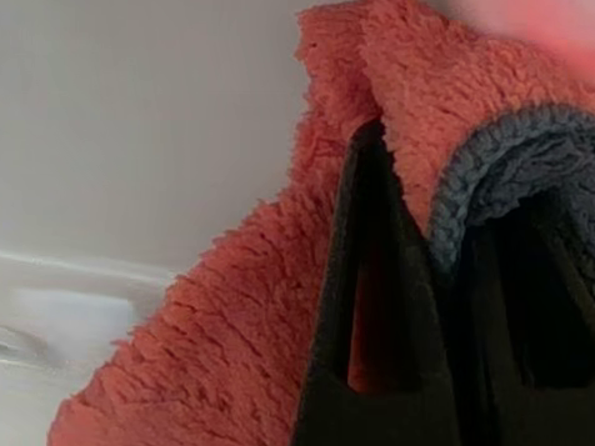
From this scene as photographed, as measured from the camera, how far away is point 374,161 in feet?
0.367

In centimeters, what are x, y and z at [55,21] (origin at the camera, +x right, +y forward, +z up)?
(-4.1, 14.0, 3.5)

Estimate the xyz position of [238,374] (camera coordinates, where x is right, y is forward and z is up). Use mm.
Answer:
(-8, 118, -21)

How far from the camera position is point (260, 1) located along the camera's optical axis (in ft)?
0.458

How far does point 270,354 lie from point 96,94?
5.3 cm

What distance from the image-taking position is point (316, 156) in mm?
127

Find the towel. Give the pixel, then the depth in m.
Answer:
(268, 345), 0.119 m

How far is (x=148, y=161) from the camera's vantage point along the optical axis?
0.434ft

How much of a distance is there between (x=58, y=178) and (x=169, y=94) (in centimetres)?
2.2

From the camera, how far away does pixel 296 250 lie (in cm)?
12.0

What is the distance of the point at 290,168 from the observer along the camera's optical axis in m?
0.130

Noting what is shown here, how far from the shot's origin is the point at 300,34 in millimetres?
134

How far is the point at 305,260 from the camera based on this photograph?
0.395 ft
